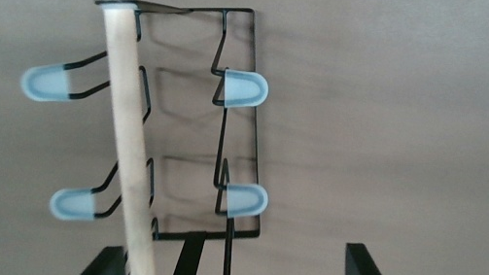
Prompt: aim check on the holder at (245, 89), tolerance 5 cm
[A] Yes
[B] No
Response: B

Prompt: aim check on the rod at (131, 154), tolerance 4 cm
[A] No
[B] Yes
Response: A

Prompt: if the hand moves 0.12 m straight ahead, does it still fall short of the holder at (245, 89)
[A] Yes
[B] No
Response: B

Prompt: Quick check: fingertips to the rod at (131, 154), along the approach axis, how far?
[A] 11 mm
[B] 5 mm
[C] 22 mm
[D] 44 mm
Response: C

